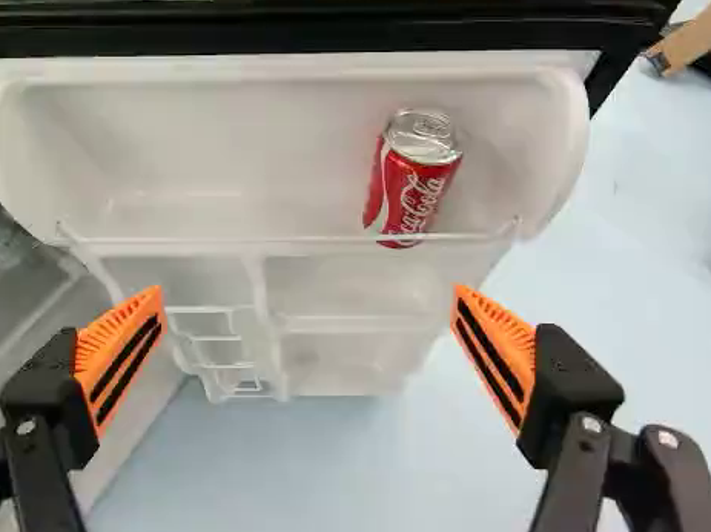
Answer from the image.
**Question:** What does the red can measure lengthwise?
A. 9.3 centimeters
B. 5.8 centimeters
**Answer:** A

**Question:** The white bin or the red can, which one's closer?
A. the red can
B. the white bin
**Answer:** A

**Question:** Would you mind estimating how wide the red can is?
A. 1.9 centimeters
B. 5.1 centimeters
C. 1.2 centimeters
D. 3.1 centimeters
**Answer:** B

